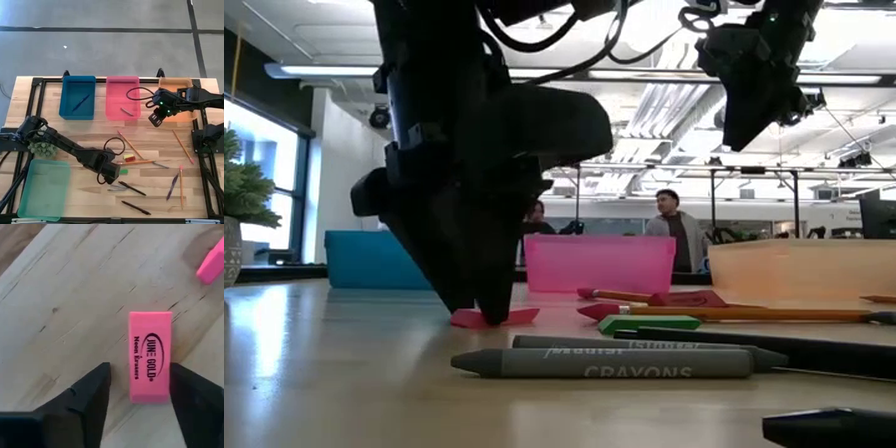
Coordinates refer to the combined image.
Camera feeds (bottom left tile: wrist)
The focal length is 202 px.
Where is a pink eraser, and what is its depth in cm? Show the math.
Location: (150, 356)
Opposite edges: (150, 311), (150, 402)
Size in pixels = 402 − 311 = 91 px
True size ≈ 4.6 cm
Distance from the camera = focal length × true size / size in pixels = 202 × 4.6 / 91 = 10.2 cm
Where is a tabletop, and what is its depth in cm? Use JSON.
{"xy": [28, 317], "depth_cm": 10.0}
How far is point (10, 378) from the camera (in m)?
0.104
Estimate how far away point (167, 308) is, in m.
0.103
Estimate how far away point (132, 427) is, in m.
0.111
